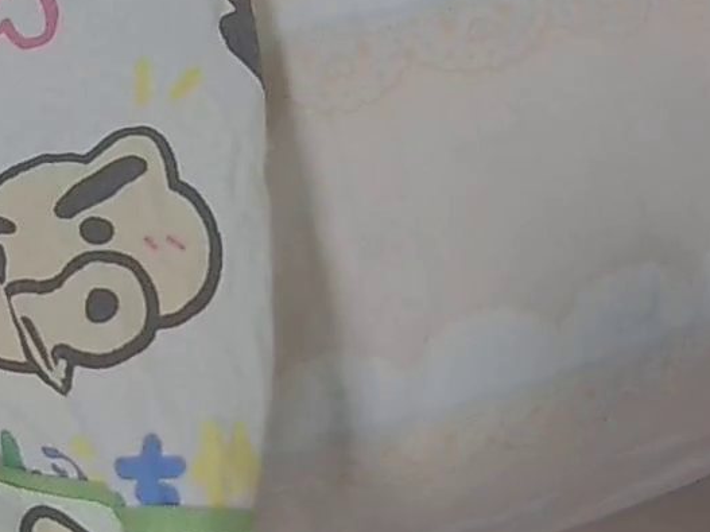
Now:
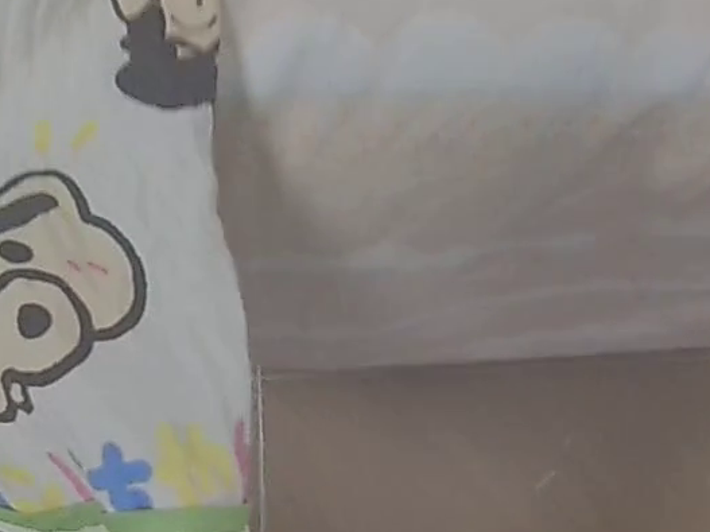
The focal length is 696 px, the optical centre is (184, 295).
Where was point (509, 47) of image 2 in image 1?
[560, 325]
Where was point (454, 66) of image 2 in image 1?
[503, 366]
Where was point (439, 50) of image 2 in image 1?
[483, 354]
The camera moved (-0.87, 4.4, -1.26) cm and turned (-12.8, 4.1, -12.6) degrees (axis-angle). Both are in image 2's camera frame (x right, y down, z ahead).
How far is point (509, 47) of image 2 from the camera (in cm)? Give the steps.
Match in image 1: (560, 325)
Lens distortion: too large to triangulate
Depth ≈ 13.2 cm
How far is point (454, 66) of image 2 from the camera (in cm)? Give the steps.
Match in image 1: (503, 366)
Lens distortion: too large to triangulate
Depth ≈ 13.3 cm
